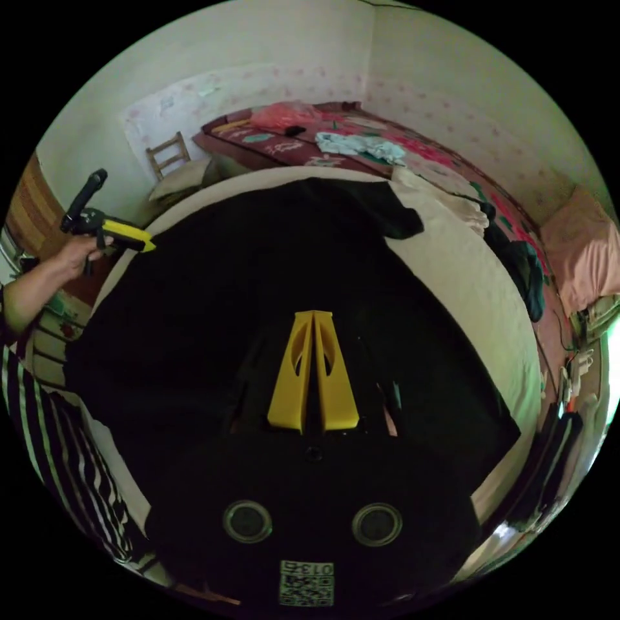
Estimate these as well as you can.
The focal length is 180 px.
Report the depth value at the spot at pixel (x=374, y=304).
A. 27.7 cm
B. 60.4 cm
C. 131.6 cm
A
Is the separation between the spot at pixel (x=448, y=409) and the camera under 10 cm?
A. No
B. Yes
A
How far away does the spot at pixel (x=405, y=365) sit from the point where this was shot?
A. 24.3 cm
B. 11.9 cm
A
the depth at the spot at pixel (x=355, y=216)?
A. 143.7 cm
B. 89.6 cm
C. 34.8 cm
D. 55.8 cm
C
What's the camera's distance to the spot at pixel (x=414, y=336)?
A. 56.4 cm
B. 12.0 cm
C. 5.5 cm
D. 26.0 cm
D
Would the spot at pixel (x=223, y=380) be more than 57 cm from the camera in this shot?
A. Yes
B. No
B
